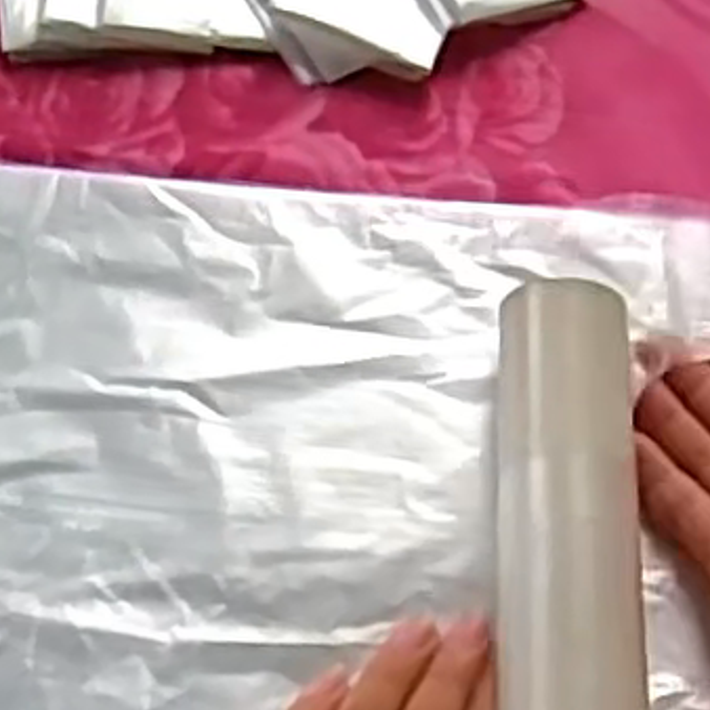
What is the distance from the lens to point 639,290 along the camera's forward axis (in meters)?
0.435

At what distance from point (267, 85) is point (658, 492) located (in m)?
0.198

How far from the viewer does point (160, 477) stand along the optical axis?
412 mm

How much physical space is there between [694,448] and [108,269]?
0.632ft

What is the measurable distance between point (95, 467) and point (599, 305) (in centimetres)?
15.9

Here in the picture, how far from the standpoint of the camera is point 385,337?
43.8 cm

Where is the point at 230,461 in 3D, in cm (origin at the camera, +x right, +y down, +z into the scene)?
(-3.8, 3.1, 41.5)

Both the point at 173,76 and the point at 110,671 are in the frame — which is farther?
the point at 173,76

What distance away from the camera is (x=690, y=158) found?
47.8cm

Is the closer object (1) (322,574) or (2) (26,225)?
(1) (322,574)

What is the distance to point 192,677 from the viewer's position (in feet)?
1.267

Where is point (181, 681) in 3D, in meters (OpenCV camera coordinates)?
(-0.048, 0.089, 0.385)

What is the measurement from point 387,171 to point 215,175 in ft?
0.197

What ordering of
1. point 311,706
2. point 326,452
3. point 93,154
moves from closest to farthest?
point 311,706 < point 326,452 < point 93,154

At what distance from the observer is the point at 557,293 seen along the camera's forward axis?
41.4 cm

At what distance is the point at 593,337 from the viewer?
1.332 feet

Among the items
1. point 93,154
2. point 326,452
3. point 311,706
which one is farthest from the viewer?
point 93,154

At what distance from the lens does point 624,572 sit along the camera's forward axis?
0.379m

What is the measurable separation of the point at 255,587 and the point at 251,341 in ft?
0.260

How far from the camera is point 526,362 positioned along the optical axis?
40.7cm

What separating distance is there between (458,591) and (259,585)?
5.7 centimetres

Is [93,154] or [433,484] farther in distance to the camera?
[93,154]

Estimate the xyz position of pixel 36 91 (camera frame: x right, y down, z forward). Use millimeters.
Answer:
(-113, -94, 476)
